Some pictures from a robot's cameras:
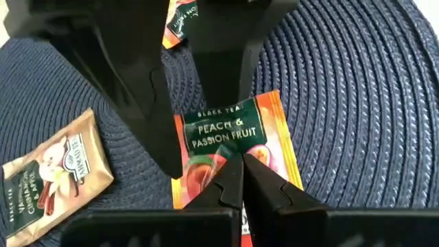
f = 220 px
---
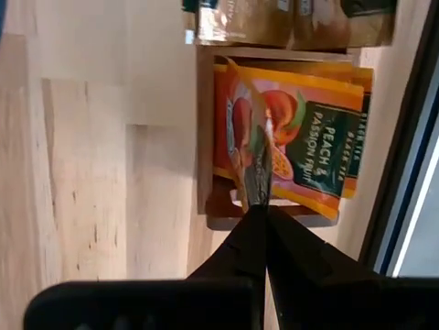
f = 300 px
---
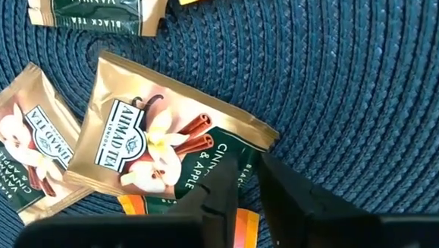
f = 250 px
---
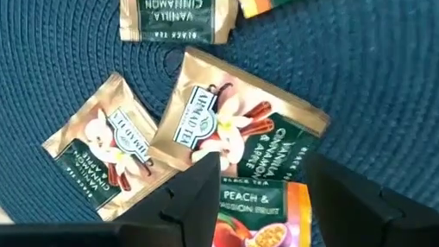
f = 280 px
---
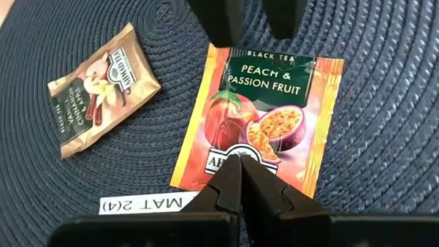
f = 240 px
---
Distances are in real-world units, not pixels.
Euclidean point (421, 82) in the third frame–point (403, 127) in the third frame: 1.6 cm
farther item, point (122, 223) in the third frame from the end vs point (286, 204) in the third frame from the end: Point (286, 204) in the third frame from the end
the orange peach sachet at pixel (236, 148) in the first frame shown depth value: 11.8 cm
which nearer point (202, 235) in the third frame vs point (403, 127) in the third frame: Point (202, 235) in the third frame
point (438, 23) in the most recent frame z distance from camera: 9.9 cm
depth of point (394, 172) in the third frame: 8.7 cm
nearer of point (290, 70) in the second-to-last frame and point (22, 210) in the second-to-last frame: Point (290, 70) in the second-to-last frame
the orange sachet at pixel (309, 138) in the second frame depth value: 12.6 cm
